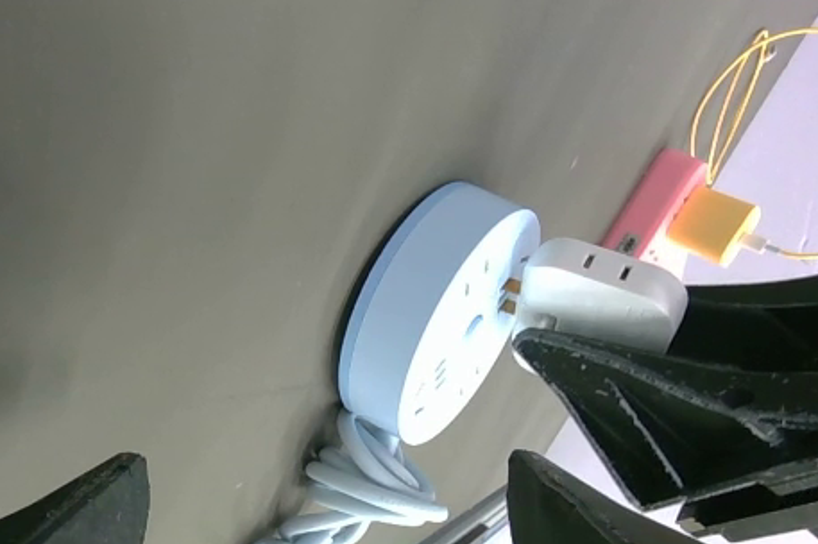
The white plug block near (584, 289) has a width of 0.032 meters.
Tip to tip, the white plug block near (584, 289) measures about 0.055 meters.
